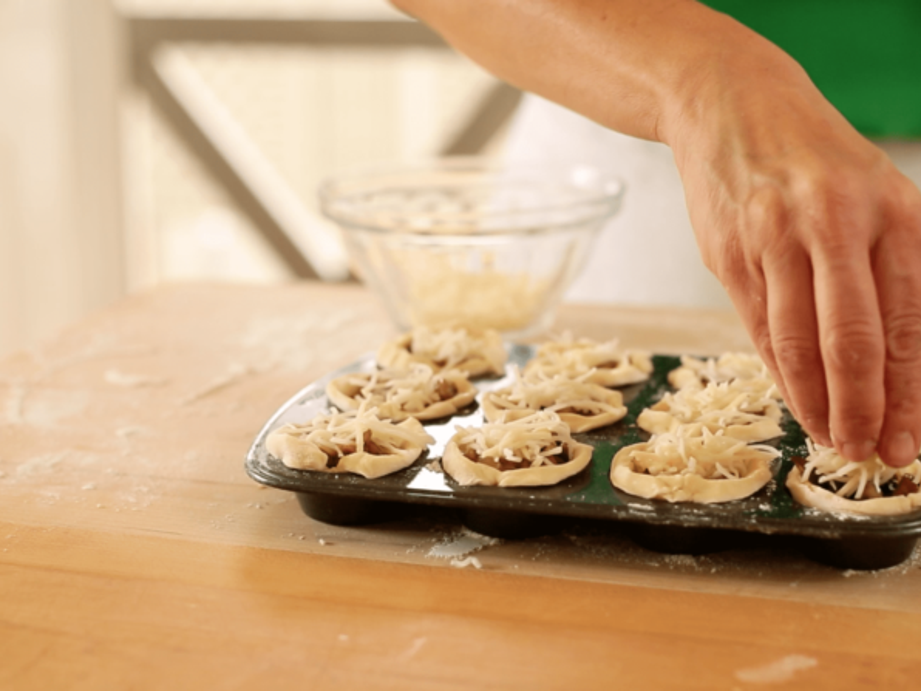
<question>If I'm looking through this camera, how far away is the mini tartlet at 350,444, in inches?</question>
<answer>roughly 25.6 in</answer>
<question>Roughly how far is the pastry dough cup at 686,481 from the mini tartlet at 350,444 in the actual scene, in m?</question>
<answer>roughly 0.127 m</answer>
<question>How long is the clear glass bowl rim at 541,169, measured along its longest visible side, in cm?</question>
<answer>roughly 16.2 cm</answer>
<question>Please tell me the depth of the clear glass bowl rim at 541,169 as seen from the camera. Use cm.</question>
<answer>roughly 97.0 cm</answer>
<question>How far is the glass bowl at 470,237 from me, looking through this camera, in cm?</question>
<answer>roughly 85.2 cm</answer>
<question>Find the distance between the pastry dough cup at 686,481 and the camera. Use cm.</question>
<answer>roughly 61.5 cm</answer>
